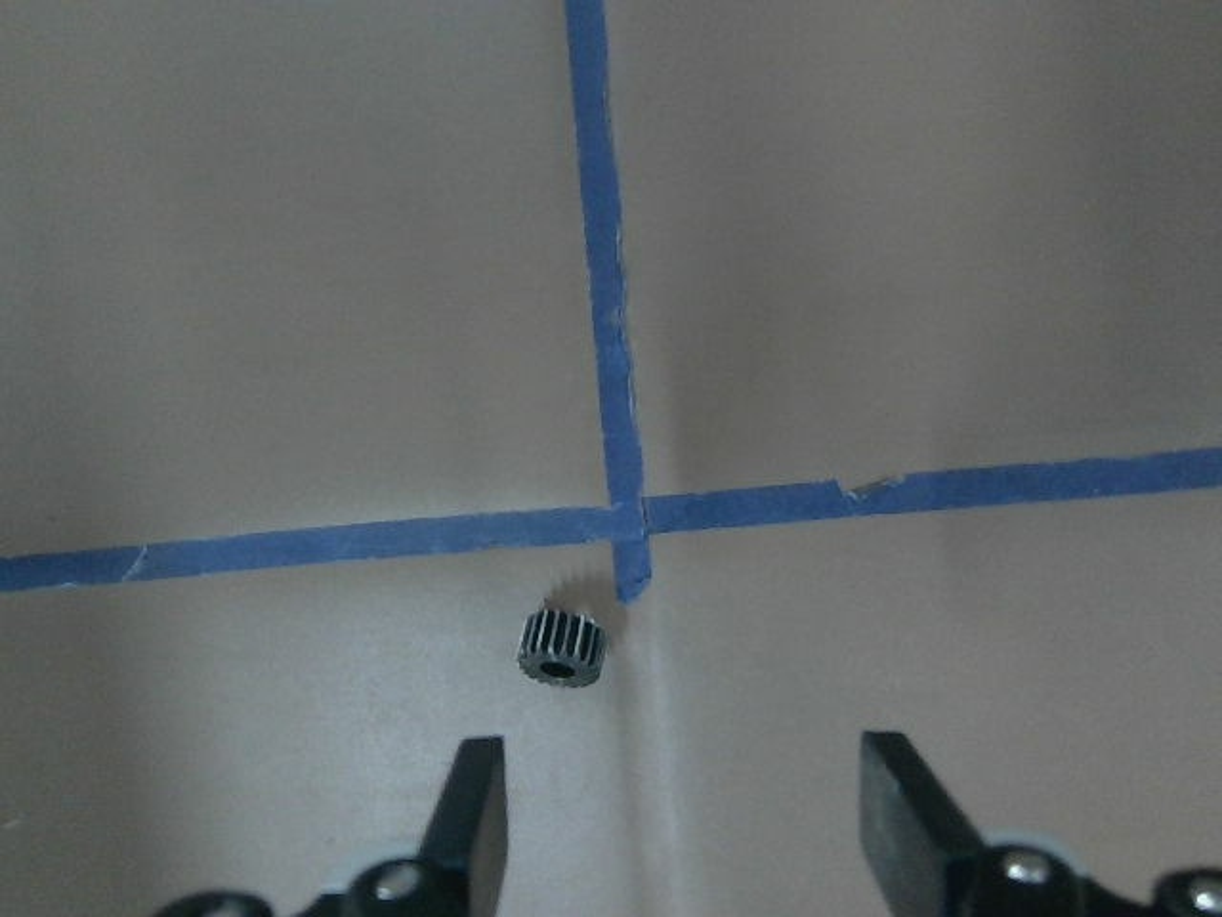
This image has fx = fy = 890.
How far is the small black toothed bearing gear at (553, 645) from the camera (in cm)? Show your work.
True size: about 2.2 cm
Endpoints: (521, 637), (603, 658)
Size in the image = sqrt((603 - 521)^2 + (658 - 637)^2) = 85 px
Distance from the camera = focal length * true size / size in the image = 890 * 2.2 / 85 = 23.0 cm
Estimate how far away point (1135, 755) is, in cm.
22.4
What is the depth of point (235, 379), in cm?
24.1
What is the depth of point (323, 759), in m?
0.247
